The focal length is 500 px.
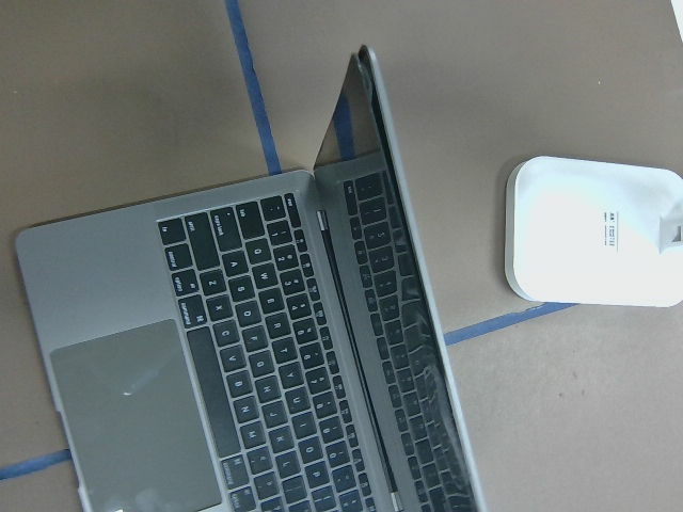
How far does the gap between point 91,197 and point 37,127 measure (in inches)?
2.42

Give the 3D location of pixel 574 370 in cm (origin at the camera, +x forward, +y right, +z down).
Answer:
(42.4, 19.9, 9.6)

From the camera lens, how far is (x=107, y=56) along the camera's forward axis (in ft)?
1.192

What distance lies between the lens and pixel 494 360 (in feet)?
1.344

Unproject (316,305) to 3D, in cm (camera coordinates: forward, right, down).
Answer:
(37.7, -1.9, 3.6)

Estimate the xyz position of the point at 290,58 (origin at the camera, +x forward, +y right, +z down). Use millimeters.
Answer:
(391, -40, -158)

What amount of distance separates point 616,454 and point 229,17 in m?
0.483

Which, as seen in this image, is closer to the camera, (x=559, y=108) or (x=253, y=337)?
(x=253, y=337)

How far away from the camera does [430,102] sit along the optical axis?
412mm

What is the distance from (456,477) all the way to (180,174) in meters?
0.276

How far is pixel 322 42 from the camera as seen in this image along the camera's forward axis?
1.301 feet

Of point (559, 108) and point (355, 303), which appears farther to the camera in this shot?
point (559, 108)

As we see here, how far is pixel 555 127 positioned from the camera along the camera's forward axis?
1.421ft

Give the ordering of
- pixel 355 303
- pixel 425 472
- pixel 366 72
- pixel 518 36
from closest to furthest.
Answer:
pixel 366 72 < pixel 425 472 < pixel 355 303 < pixel 518 36

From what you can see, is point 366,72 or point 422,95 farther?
point 422,95

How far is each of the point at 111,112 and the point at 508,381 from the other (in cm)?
37.3

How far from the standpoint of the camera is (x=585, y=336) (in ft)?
1.402

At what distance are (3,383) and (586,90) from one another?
0.518m

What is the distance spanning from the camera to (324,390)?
1.230ft

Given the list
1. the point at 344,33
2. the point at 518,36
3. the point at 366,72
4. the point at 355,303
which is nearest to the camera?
the point at 366,72

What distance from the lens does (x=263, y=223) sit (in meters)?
0.374

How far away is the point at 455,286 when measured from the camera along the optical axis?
1.334 feet

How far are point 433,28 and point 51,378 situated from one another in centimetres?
39.8
